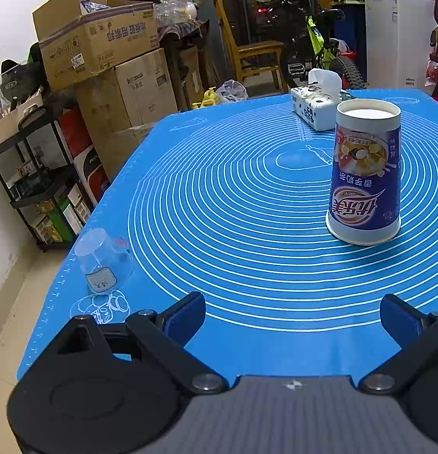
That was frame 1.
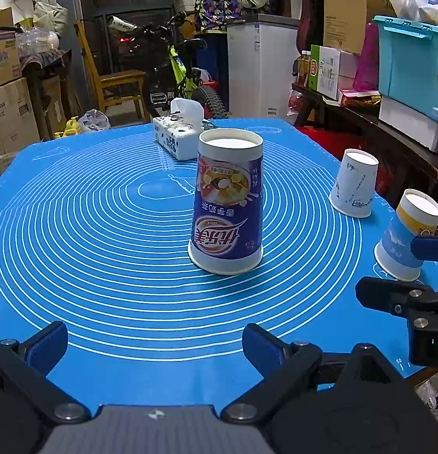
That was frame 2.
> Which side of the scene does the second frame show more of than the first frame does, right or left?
right
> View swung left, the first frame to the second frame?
no
